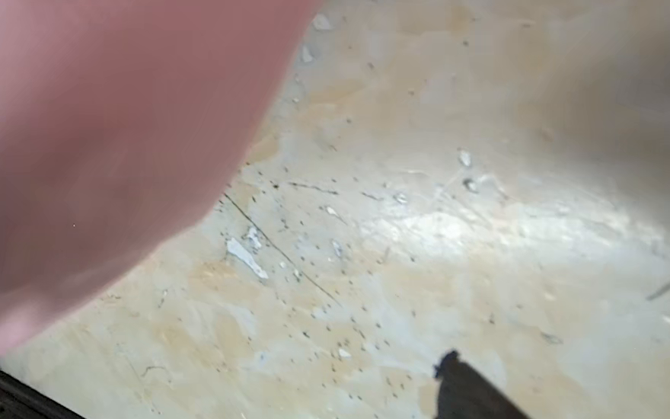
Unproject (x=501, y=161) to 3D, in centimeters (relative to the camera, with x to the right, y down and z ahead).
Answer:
(4.0, -1.3, 14.5)

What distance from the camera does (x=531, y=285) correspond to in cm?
15.6

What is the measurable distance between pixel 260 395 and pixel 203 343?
1.35 inches

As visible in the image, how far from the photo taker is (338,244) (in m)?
0.18

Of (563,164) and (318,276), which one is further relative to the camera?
(318,276)

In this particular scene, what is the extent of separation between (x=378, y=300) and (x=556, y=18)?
0.319 ft

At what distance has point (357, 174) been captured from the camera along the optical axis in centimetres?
16.8

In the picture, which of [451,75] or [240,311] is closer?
[451,75]

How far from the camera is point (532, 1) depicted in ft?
0.41

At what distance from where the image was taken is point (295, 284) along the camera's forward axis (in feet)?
0.67

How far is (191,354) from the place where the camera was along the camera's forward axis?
10.27 inches

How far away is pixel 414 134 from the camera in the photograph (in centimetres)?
15.3

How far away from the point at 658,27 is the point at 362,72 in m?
0.07

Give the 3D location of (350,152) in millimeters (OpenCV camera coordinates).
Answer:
(4, -17, 166)

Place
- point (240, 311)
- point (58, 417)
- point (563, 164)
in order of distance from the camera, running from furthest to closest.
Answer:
point (58, 417) → point (240, 311) → point (563, 164)

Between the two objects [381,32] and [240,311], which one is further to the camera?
[240,311]

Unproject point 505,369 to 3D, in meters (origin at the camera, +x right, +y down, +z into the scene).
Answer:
(0.045, 0.039, 0.170)

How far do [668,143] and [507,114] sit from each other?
0.03 metres

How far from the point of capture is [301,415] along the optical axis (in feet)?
0.76

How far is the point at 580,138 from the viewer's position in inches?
5.25

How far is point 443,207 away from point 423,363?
0.05 m

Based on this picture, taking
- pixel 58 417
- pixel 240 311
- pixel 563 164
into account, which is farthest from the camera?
pixel 58 417
